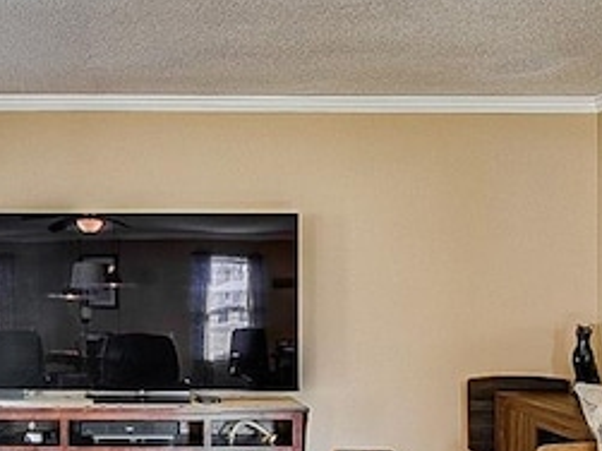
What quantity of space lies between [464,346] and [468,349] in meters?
0.03

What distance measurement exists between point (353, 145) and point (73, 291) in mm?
1911

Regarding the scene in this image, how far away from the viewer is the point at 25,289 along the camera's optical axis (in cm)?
441

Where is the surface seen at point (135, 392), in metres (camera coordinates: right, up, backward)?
(-0.93, -0.94, -4.48)

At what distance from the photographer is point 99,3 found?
10.9ft

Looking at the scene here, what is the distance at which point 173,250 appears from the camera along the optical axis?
457 cm

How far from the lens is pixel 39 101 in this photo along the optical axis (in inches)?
188

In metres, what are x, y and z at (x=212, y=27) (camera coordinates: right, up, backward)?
(-0.40, 0.86, -3.69)

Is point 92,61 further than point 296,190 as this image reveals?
No

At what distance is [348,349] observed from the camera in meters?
5.00

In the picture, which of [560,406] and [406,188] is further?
[406,188]

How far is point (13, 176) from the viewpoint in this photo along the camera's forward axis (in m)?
4.75

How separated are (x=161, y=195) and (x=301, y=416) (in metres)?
1.55

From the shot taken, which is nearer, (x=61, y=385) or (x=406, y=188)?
(x=61, y=385)

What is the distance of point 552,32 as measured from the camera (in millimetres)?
4052

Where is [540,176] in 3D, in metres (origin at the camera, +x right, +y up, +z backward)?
(1.41, 0.28, -5.33)

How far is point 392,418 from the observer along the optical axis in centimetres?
502

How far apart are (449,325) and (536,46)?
5.61 ft

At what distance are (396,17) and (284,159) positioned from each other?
1500 mm

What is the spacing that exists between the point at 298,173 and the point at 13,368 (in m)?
2.04

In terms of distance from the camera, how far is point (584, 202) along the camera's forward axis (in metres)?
5.37
